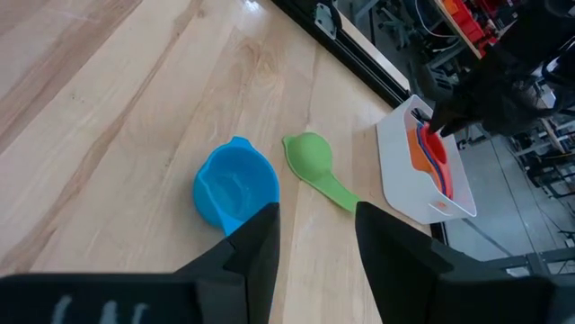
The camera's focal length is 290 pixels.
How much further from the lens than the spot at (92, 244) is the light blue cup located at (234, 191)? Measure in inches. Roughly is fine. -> 3 inches
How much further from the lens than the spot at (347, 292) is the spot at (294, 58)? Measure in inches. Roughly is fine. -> 5 inches
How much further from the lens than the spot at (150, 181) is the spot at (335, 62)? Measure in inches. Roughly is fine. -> 12 inches
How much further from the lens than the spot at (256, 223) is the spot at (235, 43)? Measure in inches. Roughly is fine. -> 11 inches
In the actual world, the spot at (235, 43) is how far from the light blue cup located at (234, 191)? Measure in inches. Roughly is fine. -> 8 inches
